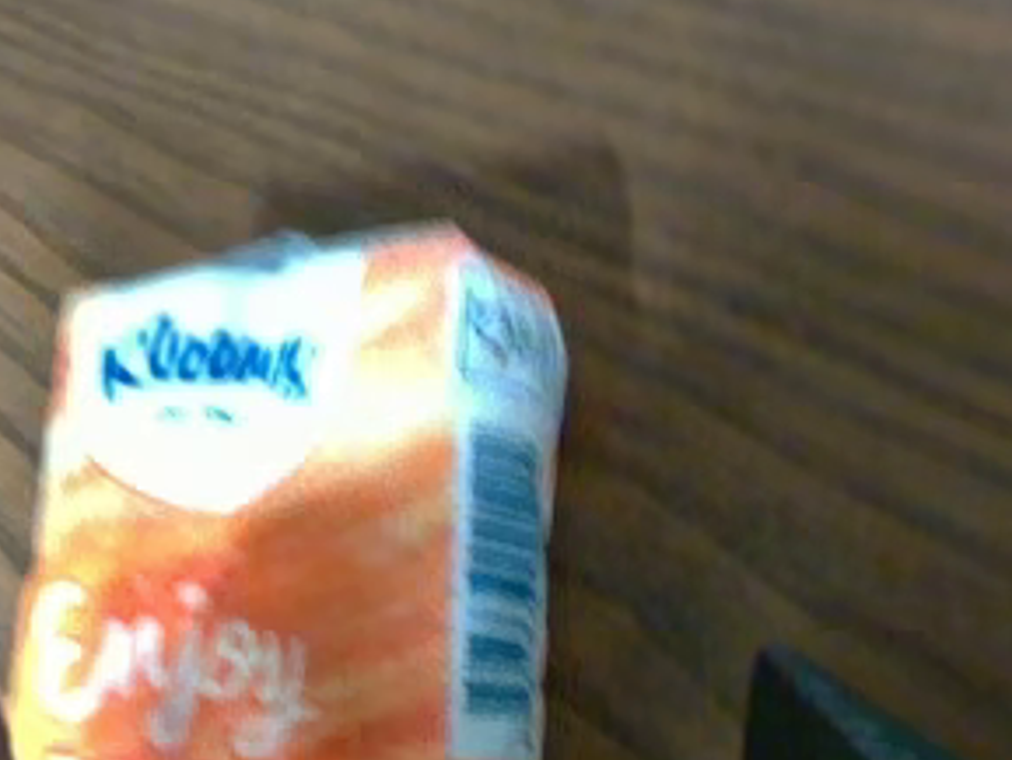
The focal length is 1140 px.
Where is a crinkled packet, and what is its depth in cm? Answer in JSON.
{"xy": [285, 590], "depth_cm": 10.4}
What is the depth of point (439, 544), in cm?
10.0
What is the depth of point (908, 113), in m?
0.11
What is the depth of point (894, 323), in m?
0.11
